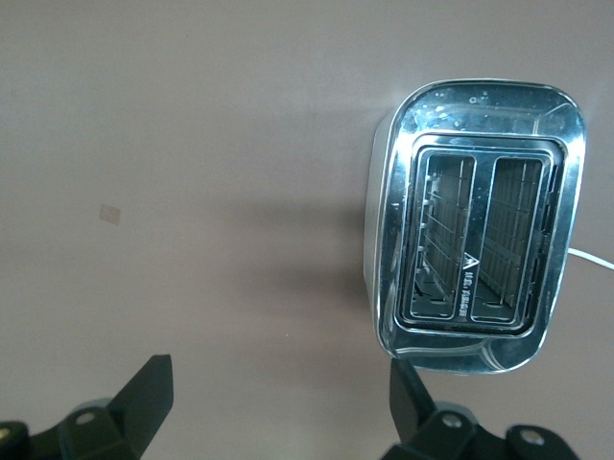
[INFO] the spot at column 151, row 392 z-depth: 13.0 centimeters
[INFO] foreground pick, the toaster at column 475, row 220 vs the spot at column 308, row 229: the toaster at column 475, row 220
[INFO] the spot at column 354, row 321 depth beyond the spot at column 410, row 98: 22.9 centimeters
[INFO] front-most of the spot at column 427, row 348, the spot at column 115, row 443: the spot at column 115, row 443
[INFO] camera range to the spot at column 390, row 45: 44.4 centimeters
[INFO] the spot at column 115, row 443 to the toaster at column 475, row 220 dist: 28.4 centimeters
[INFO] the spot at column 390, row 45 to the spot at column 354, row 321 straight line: 36.1 centimeters
